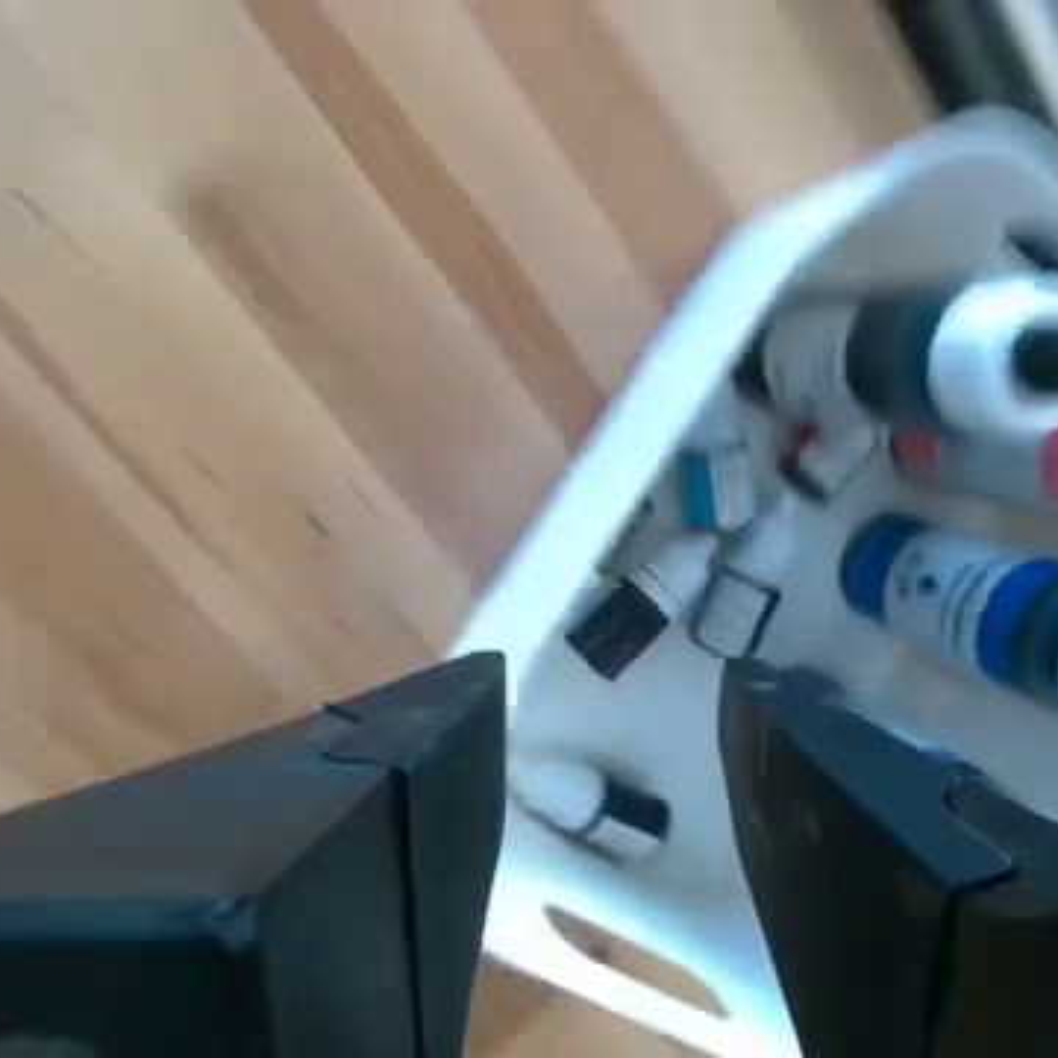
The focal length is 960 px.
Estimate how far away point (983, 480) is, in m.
0.233
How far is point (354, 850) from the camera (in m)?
0.056
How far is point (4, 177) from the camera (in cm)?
20.7
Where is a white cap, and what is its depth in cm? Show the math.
Position in the image: (1009, 304)
Opposite edges: (1013, 274), (1013, 436)
Size in pixels = 436 - 274 = 162 px
True size: about 3.3 cm
Depth = focal length * true size / size in pixels = 960 * 3.3 / 162 = 19.6 cm
